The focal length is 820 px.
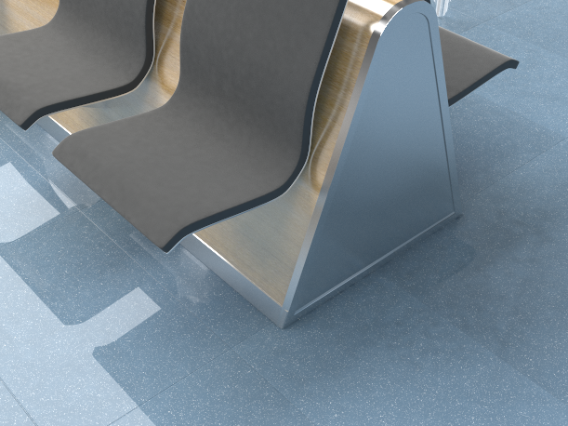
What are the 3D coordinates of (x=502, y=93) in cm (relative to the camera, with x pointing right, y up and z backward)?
(81, 44, -309)

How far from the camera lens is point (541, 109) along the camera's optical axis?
3002 mm

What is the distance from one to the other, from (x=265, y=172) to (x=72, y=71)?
29.6 inches

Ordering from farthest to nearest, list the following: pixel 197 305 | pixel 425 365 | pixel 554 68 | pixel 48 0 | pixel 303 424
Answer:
pixel 554 68 → pixel 48 0 → pixel 197 305 → pixel 425 365 → pixel 303 424

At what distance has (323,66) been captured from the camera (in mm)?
1871

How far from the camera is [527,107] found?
3.01m

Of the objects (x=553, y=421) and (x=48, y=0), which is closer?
(x=553, y=421)

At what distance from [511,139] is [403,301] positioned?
2.99ft

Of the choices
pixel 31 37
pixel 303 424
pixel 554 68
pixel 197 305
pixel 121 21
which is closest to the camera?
pixel 303 424

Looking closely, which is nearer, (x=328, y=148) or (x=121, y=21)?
(x=328, y=148)

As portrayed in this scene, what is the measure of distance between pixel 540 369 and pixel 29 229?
148 centimetres

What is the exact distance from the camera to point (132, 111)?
2.49 m

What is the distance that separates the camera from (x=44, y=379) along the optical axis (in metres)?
1.99

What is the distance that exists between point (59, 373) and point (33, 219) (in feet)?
2.08

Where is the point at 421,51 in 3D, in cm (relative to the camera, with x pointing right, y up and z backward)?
(32, 38, -196)

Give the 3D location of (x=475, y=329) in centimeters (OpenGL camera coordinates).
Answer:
(50, -30, -215)

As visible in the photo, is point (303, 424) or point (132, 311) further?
point (132, 311)

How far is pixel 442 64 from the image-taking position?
204cm

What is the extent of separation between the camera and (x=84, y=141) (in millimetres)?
2069

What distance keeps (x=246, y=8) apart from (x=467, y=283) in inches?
37.5

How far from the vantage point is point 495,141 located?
2834mm

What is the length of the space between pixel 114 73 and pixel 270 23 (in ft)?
2.11

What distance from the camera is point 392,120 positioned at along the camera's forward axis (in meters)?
2.03
